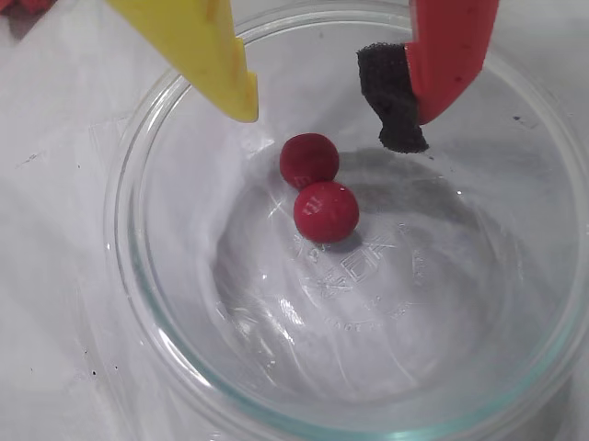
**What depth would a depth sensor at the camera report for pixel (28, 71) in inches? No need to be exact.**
6 inches

